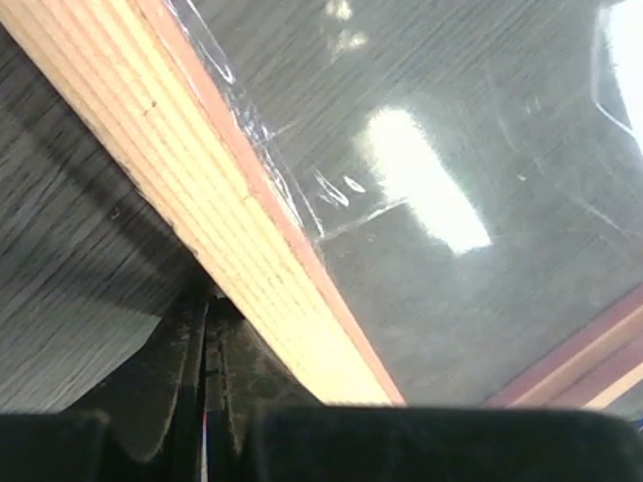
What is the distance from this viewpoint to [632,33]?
0.174 m

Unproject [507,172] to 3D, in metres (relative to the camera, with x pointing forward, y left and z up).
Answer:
(0.181, -0.046, 0.018)

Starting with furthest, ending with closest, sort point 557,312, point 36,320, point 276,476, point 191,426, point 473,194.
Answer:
point 557,312, point 473,194, point 36,320, point 191,426, point 276,476

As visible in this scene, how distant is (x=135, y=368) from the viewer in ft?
0.312

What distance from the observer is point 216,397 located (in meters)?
0.089

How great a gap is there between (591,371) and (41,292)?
8.26 inches

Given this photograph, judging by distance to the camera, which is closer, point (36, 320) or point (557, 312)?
point (36, 320)

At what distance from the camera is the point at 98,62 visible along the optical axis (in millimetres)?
93

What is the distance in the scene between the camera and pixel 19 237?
11.3cm

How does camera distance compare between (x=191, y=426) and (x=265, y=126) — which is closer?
(x=191, y=426)

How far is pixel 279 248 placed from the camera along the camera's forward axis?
134 millimetres

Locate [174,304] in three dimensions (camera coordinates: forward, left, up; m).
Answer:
(0.144, 0.032, -0.014)

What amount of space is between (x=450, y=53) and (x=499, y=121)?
29 millimetres

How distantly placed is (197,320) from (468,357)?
130mm

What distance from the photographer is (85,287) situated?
0.421ft

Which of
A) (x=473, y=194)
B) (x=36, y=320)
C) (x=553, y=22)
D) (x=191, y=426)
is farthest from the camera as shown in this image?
(x=473, y=194)

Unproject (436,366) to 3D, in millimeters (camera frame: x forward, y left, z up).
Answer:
(221, -35, -40)

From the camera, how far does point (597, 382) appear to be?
266 millimetres

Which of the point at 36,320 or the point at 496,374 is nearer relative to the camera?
the point at 36,320

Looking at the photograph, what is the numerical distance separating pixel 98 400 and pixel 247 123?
63 mm

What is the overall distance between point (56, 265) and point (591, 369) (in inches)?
8.23

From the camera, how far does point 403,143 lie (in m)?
0.153

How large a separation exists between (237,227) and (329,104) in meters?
0.031
